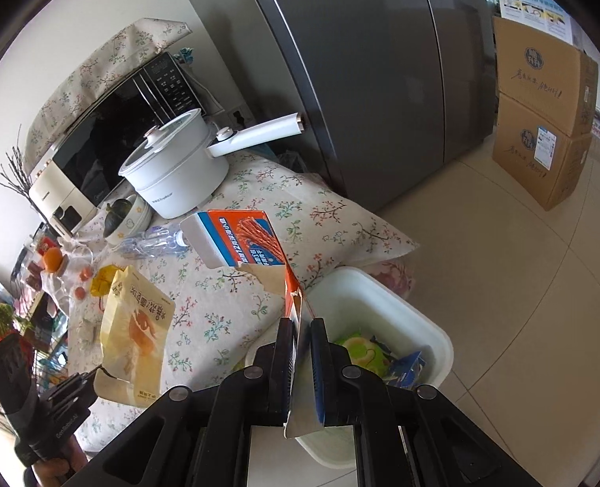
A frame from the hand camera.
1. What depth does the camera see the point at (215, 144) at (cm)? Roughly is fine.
45 cm
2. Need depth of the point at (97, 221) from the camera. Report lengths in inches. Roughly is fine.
24 in
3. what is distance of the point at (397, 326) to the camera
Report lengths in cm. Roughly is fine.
34 cm
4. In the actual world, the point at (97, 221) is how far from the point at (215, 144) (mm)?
543 mm
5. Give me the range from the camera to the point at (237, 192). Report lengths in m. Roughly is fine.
0.50 m
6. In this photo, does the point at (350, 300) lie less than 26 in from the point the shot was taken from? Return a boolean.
true
